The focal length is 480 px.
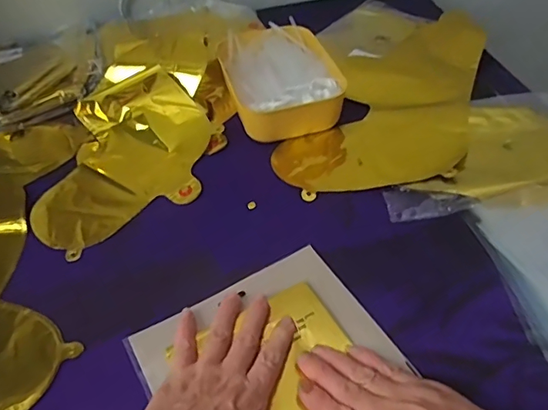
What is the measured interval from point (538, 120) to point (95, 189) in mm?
524

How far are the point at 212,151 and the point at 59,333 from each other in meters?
0.271

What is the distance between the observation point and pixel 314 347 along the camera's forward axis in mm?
412

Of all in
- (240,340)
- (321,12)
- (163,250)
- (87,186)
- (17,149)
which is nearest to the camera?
(240,340)

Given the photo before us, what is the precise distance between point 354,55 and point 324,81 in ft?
0.433

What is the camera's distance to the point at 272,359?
1.302 ft

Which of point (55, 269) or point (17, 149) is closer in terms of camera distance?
point (55, 269)

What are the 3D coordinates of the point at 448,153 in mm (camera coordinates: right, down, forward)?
(203, -60, 560)

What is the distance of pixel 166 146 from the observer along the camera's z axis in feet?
2.001

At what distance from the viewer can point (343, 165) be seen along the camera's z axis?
0.578 m

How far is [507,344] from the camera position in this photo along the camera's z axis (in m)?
0.420

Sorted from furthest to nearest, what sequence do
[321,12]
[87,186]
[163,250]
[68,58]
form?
1. [321,12]
2. [68,58]
3. [87,186]
4. [163,250]

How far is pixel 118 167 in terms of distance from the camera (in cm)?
59.3

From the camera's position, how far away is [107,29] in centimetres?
76.8

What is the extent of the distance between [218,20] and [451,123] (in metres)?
0.374

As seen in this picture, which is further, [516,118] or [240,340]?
[516,118]

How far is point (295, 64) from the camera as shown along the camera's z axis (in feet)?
2.121

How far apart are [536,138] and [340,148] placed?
22.1 centimetres

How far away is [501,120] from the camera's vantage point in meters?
0.575

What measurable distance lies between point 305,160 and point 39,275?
1.045 feet

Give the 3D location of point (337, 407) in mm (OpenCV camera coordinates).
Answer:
(49, 156, 371)

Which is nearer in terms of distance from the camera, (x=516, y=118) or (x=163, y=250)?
(x=163, y=250)

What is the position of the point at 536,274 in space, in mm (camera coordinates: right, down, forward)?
(237, 62, 432)
